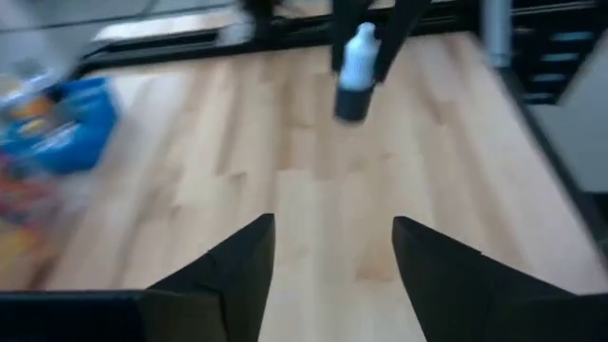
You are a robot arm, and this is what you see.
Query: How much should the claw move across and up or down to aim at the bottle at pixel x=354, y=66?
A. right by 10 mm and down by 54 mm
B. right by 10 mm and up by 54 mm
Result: B. right by 10 mm and up by 54 mm
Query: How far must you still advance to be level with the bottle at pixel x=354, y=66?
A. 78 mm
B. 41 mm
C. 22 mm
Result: B. 41 mm
